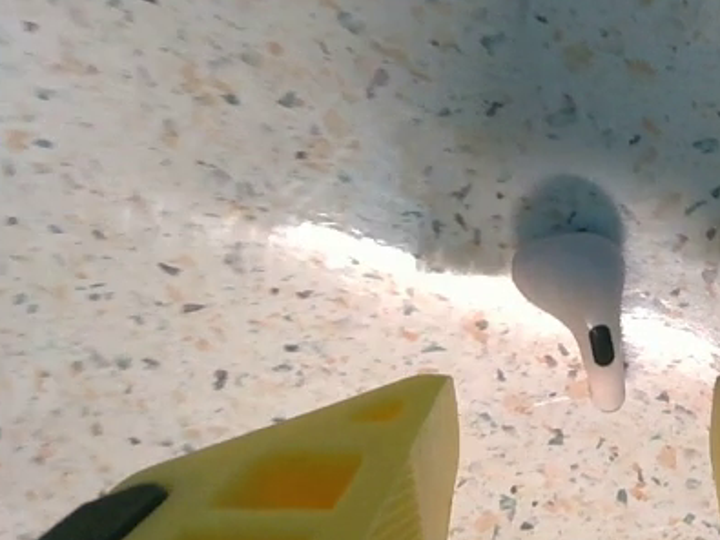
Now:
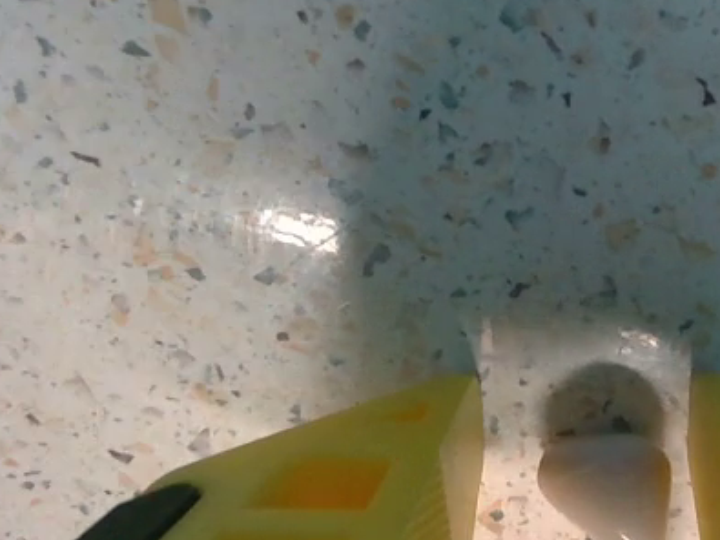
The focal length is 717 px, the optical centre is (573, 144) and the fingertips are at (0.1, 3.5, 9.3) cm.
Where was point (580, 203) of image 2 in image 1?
[542, 29]
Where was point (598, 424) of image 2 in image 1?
[565, 233]
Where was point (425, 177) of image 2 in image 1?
[415, 8]
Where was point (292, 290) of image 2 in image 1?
[309, 113]
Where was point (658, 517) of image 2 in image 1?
[612, 300]
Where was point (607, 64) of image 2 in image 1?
out of view
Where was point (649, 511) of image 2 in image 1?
[604, 293]
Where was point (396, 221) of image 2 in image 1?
[393, 48]
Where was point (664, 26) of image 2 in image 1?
out of view
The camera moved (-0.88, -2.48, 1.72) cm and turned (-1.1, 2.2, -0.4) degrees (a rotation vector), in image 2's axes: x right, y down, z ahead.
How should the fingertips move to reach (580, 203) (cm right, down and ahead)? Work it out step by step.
Same point in image 1: (542, 29)
Lens distortion: small
Without the rotation = (542, 29) rotated by (1.1, -2.2, 0.4) degrees = (515, 14)
Parallax in y = 14 - 203 = -189 px
Pixels from centre = 14 - 144 = -130 px
Depth = (focal length * move down - pixels from centre * move ahead) / parallax = (717 * (-2.48) - (-130) * 1.72) / (-189) = (-1778.16 - (-223.6)) / (-189) = -1554.56 / (-189) = 8.2 cm
Right of the camera = (x - centre x) * depth / focal length = (580 - 573) * 8.2 / 717 = 0.1 cm
Down from the camera = (y - centre y) * depth / focal length = (203 - 144) * 8.2 / 717 = 0.7 cm
From the fingertips = (right, down, depth) - fingertips = (0.1, 0.7, 8.2) - (0.1, 3.5, 9.3) = (0.0, -2.8, -1.1) cm
Between the fingers? no
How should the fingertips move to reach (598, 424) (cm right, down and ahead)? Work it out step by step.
Same point in image 1: (565, 233)
Lens distortion: small
Without the rotation = (565, 233) rotated by (1.1, -2.2, 0.4) degrees = (537, 219)
Parallax in y = 219 - 424 = -205 px
Pixels from centre = 219 - 144 = 75 px
Depth = (focal length * move down - pixels from centre * move ahead) / parallax = (717 * (-2.48) - 75 * 1.72) / (-205) = (-1778.16 - 129) / (-205) = -1907.16 / (-205) = 9.3 cm
Right of the camera = (x - centre x) * depth / focal length = (598 - 573) * 9.3 / 717 = 0.3 cm
Down from the camera = (y - centre y) * depth / focal length = (424 - 144) * 9.3 / 717 = 3.6 cm
From the fingertips = (right, down, depth) - fingertips = (0.3, 3.6, 9.3) - (0.1, 3.5, 9.3) = (0.2, 0.1, 0.0) cm
Between the fingers? yes
